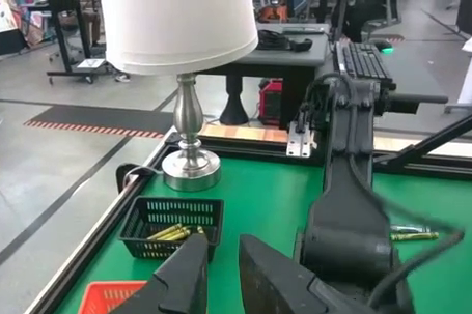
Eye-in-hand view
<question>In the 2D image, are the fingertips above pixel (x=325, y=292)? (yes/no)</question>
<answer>yes</answer>
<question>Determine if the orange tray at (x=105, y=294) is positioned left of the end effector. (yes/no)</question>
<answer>yes</answer>
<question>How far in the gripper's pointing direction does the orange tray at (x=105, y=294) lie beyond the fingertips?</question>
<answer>0.265m</answer>
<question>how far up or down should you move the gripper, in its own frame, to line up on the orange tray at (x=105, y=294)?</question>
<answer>0.221m down</answer>
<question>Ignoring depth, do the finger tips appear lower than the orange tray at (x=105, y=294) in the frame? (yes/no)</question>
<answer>no</answer>
